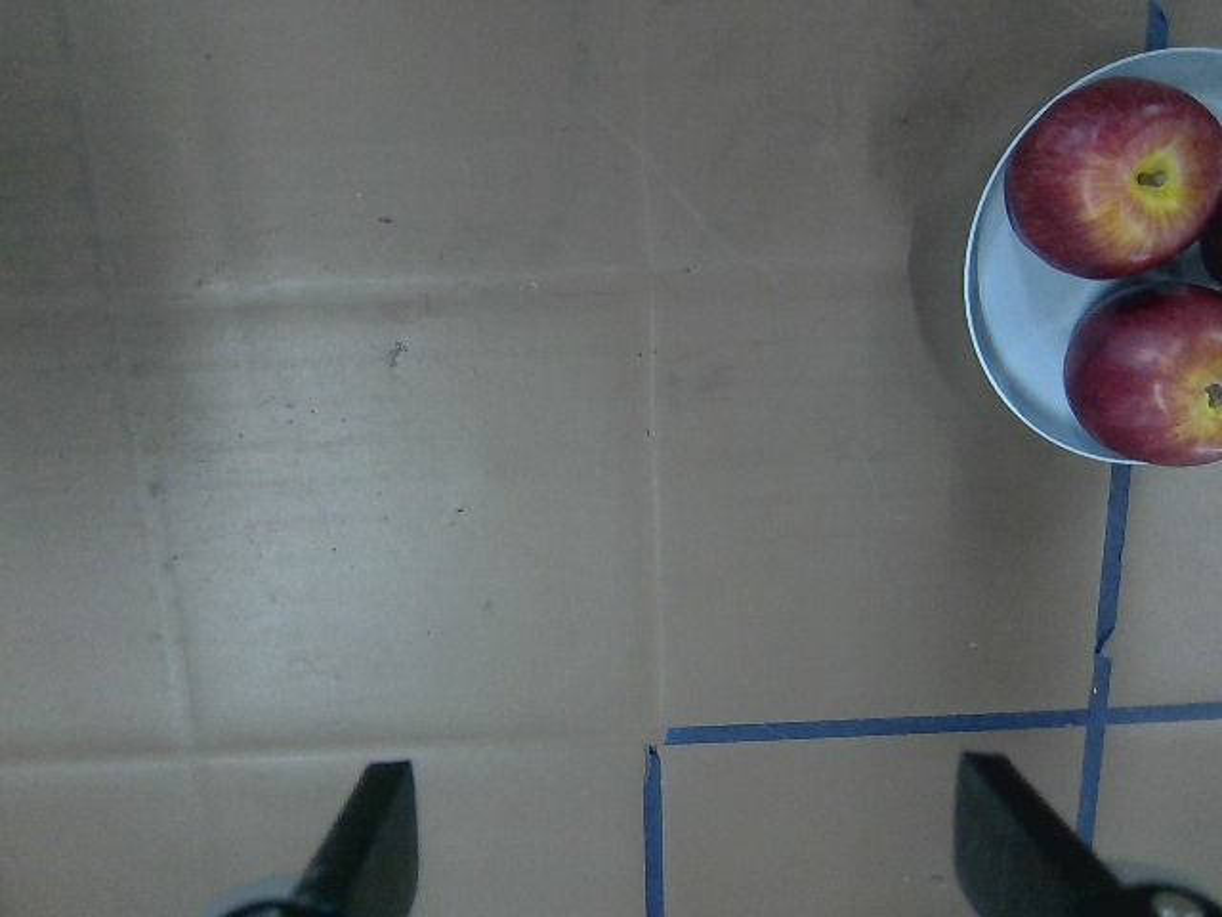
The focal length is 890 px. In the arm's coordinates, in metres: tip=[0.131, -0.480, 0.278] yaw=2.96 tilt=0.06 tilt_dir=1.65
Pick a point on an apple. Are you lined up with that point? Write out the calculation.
Apple: at (1114, 176)
Going straight down, the gripper lands at: (635, 489)
Gap right in the picture ≈ 0.181 m
Gap up in the picture ≈ 0.132 m
Picture right, in the arm's axes = (cos(yaw), sin(yaw)) = (cos(2.96), sin(2.96)) = (-0.984, 0.181)
Picture up, in the arm's axes = (-sin(yaw), cos(yaw)) = (-0.181, -0.984)
Move = gap right · picture right + gap up · picture up = 0.181 · (-0.984, 0.181) + 0.132 · (-0.181, -0.984) = (-0.202, -0.097) m
Goal = tip + move = (0.131, -0.480) + (-0.202, -0.097) = (-0.071, -0.577) m
Distance to move = √((-0.202)² + (-0.097)²) = 0.224 m
Lined up (within 0.02 m)? 0.224 ≥ 0.02, so no
